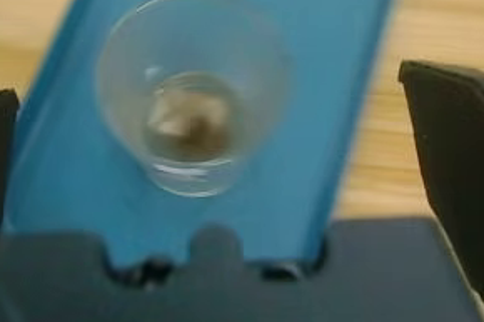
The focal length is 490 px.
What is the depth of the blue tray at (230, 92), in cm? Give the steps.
Actual size ≈ 16.7 cm
Edge pixels: (53, 41), (354, 129)
Size in the image = √((354 - 53)² + (129 - 41)²) = 314 px
Distance = focal length · actual size / size in the image = 490 · 16.7 / 314 = 26.1 cm
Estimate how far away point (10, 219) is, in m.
0.25
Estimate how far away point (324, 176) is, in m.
0.25
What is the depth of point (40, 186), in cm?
25.4
